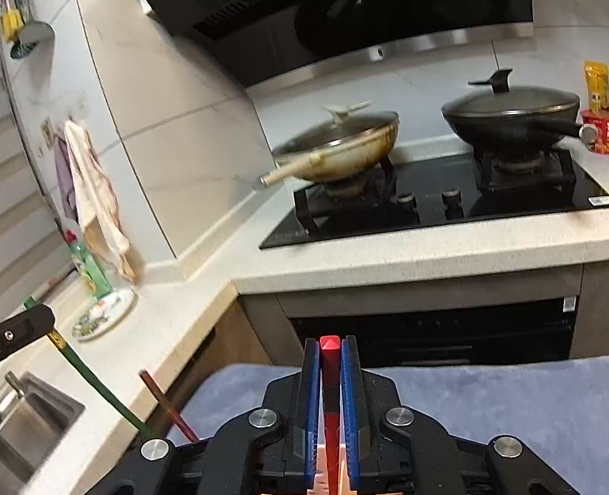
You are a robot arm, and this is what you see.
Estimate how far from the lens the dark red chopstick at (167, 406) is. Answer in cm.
24 cm
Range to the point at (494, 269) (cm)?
50 cm
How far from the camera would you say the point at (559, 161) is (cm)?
58 cm
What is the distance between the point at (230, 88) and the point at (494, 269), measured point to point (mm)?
925 mm
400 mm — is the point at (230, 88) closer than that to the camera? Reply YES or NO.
NO
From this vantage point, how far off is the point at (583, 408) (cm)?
26 cm
